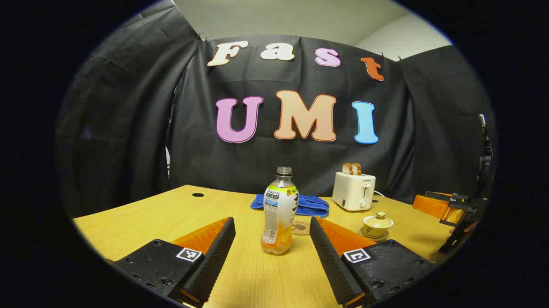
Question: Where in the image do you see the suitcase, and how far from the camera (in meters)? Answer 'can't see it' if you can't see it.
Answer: can't see it

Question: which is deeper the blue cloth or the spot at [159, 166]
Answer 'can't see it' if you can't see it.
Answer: Looks like the spot at [159, 166].

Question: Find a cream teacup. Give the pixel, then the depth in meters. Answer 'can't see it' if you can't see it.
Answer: [378, 225], 0.23m

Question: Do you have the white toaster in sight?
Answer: yes

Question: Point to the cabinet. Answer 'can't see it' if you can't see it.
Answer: can't see it

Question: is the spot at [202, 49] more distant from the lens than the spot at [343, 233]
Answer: yes

